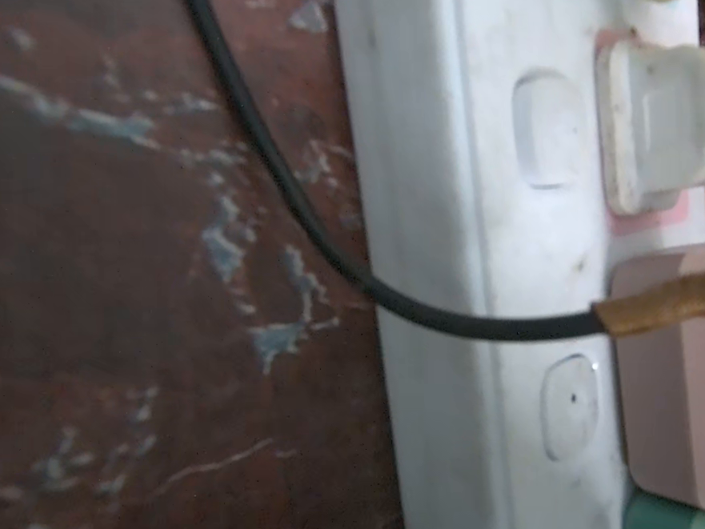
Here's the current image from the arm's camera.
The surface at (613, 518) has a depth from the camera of 8.8 cm.
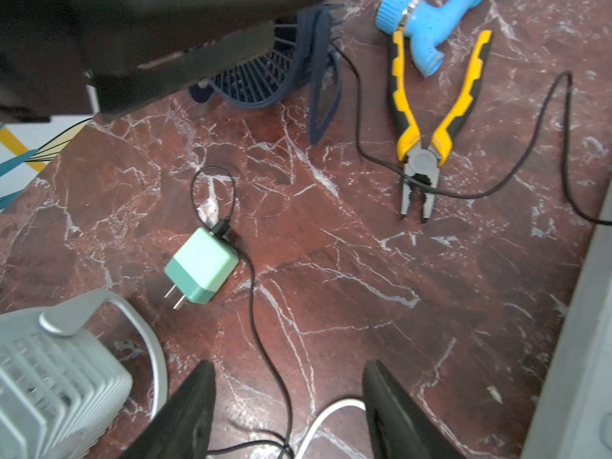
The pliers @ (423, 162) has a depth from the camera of 20.8 cm.
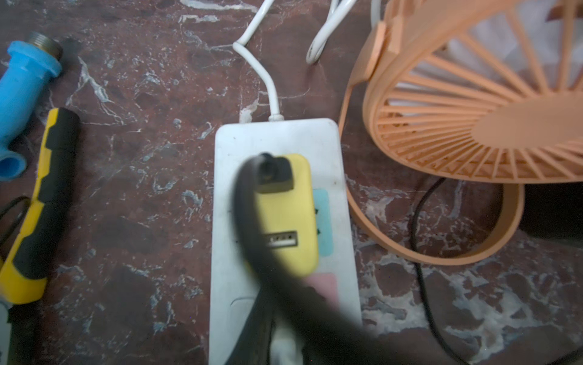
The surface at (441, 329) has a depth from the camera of 13.5 cm.
